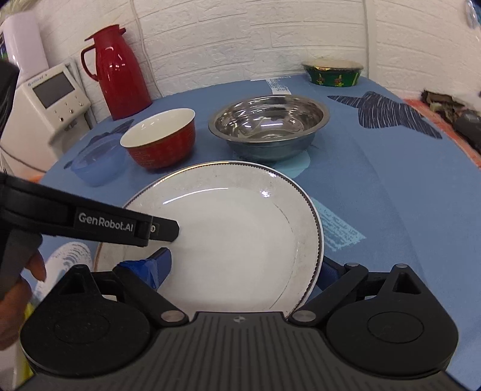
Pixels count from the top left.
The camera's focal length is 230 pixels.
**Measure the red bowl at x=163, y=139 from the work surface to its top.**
0.055 m.

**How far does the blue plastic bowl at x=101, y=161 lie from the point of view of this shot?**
0.264 m.

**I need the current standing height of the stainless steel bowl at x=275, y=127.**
0.046 m.

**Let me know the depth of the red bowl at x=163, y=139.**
0.241 m.

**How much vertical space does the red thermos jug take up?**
0.269 m.

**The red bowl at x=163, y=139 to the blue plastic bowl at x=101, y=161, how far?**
0.106 m.

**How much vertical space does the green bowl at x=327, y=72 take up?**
0.051 m.

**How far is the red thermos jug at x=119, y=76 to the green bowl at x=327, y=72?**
0.551 m.

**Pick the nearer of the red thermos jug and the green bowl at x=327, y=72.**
The green bowl.

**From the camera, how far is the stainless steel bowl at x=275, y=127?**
0.285 m.

